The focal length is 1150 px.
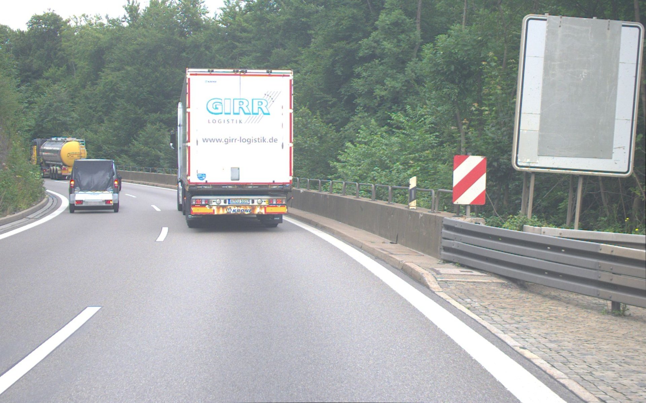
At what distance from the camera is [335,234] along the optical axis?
89.8ft

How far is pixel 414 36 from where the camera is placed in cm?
6034

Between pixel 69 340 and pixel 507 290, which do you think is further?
pixel 507 290

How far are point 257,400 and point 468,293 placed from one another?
7193mm

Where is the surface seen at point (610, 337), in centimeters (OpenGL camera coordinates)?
(288, -139, -1147)

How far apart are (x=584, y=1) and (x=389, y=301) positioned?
14573 millimetres

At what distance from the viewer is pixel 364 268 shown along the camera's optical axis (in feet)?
60.1

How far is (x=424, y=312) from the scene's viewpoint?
12.7 metres

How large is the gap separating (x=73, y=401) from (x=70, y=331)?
3.48 m

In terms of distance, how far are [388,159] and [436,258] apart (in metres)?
32.4

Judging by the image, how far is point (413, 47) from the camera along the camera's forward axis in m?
60.4

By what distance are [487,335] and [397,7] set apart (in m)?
51.8

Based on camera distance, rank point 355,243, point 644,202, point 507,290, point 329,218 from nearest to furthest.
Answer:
point 507,290 < point 355,243 < point 644,202 < point 329,218

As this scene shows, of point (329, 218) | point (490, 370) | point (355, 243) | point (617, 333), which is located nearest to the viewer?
point (490, 370)

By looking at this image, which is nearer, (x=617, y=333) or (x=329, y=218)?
(x=617, y=333)

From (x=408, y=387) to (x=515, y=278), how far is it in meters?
7.32

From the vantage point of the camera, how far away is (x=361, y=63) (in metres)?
70.7

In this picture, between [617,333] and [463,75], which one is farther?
[463,75]

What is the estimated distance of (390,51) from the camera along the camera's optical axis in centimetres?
6184

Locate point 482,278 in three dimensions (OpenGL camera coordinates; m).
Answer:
(2.20, -1.10, -15.67)

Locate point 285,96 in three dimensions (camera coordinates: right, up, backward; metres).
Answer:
(-0.82, 2.34, -26.91)

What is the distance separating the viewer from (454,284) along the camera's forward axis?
15211 millimetres

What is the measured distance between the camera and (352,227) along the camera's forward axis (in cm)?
2870
